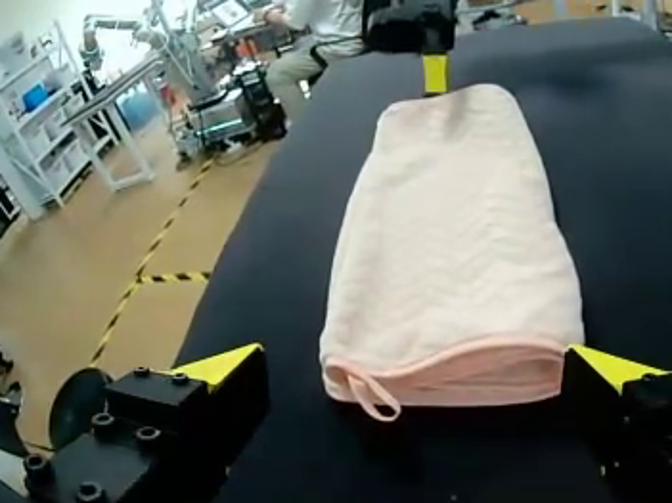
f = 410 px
<question>Would the point at x=628, y=266 be farther from the viewpoint than the point at x=66, y=142?</question>
<answer>no</answer>
<question>farther from camera: the point at x=263, y=41 than the towel @ x=452, y=241?</question>
<answer>yes</answer>
<question>What's the depth of the point at x=581, y=496 in this frame? (Unit: feet) Just the number.</question>
<answer>0.5</answer>
<question>Could you figure out which of the point at x=238, y=16 and the point at x=301, y=140 is farther away?</question>
<answer>point at x=238, y=16</answer>
<question>Along the viewing direction, how far away is the point at x=81, y=127? (Unit: feet) Just the number.</question>
<answer>8.9</answer>
<question>How far does the point at x=81, y=127 sit from the towel @ x=452, y=241? (Unit: feet) Just the number.</question>
<answer>11.1</answer>
<question>How far do you reckon the point at x=66, y=142 is from the point at x=628, y=266? (Unit: feet) Just the number.</question>
<answer>14.9</answer>
